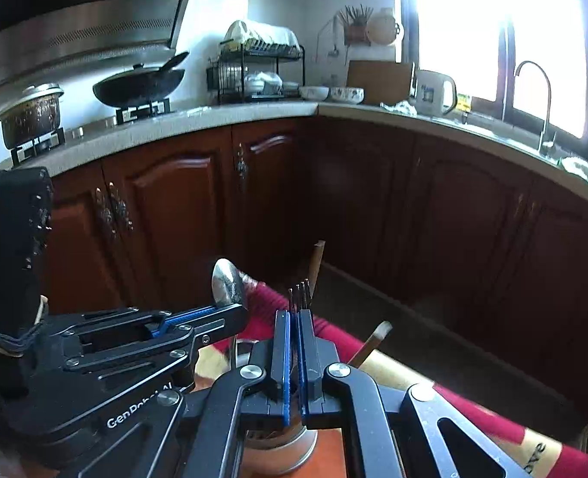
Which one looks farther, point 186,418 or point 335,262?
point 335,262

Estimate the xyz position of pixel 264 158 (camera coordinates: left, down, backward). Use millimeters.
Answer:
(101, -281, -895)

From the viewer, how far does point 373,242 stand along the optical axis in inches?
40.87

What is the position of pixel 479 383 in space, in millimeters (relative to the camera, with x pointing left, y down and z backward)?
(-708, 532, -711)

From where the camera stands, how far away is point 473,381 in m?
0.724

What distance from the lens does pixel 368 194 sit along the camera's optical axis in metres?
0.965

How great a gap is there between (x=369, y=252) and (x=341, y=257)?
16.0 cm

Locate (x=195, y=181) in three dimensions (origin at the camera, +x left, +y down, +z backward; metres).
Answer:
(0.287, -0.170, -0.731)

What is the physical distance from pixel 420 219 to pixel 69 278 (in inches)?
43.52

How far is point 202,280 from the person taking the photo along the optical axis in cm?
89.2

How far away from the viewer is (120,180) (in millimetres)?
558

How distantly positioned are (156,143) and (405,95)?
1.181 meters

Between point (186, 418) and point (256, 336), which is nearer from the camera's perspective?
point (186, 418)

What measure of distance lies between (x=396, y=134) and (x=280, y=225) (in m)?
0.585

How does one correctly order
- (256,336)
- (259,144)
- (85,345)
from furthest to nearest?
(259,144) → (256,336) → (85,345)

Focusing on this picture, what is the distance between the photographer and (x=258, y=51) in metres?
1.021

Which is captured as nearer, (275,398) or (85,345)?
(275,398)

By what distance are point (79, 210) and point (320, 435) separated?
68.5 centimetres

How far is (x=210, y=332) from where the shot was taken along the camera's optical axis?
0.449ft

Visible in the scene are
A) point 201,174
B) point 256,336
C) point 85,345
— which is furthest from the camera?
point 201,174

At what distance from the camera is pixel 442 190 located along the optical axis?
0.755 meters

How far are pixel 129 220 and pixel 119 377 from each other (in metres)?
0.663

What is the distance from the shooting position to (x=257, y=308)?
38.8 centimetres
